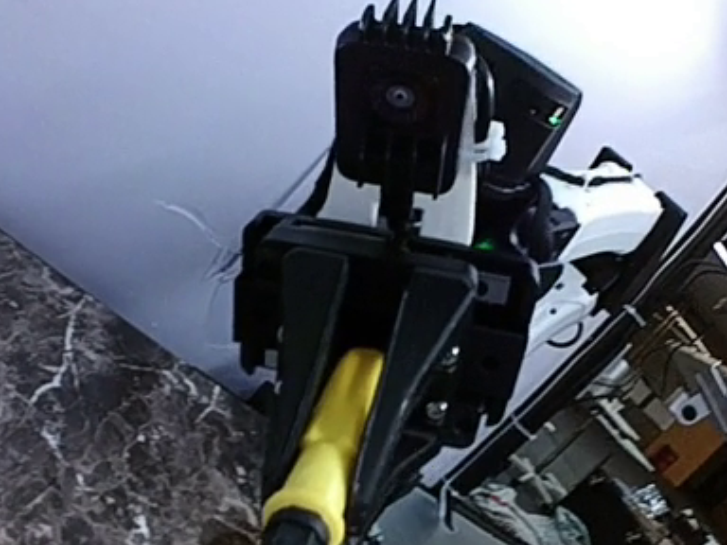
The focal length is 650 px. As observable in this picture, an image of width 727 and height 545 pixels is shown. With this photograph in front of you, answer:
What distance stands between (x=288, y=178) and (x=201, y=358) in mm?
234

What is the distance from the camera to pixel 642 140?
705 millimetres

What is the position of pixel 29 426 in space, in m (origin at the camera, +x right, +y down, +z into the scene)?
(-0.238, 0.108, 0.411)

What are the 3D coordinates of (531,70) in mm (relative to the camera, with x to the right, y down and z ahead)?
(67, -80, 246)

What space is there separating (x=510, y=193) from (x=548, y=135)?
0.031m

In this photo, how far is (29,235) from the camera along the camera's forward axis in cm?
65.8

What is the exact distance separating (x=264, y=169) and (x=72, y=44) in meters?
0.244

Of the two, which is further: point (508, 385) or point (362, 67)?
point (508, 385)

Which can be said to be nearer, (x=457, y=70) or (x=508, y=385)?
(x=457, y=70)

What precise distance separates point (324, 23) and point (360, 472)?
0.565 metres

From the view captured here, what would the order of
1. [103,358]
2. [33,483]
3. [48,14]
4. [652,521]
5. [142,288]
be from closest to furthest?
1. [33,483]
2. [103,358]
3. [48,14]
4. [142,288]
5. [652,521]

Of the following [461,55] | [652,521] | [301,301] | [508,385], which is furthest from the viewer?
[652,521]

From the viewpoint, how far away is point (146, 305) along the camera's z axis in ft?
2.304

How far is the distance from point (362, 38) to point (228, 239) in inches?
21.90

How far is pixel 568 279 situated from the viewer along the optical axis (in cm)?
53.2

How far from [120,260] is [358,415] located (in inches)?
23.07

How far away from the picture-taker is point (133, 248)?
68.0 centimetres

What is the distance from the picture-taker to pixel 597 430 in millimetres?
4400

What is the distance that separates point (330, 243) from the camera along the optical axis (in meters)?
0.204

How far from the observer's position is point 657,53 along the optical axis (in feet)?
2.201

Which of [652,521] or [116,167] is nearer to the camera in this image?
[116,167]

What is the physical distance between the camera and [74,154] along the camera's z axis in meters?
0.638

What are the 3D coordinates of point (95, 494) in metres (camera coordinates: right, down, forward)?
(-0.187, 0.155, 0.409)
